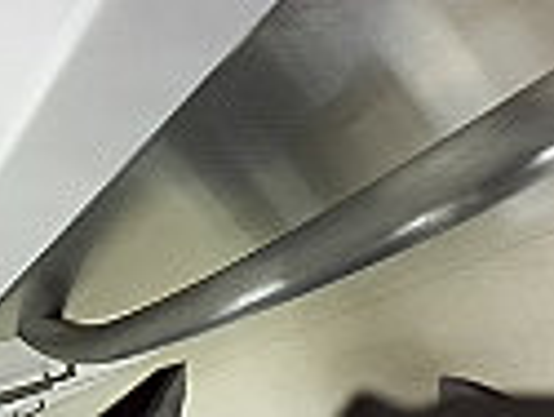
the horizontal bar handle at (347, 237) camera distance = 14 cm.
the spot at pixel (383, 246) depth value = 14 cm.
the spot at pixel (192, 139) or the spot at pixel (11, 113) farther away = The spot at pixel (192, 139).
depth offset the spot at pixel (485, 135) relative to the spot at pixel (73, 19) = 3 cm.
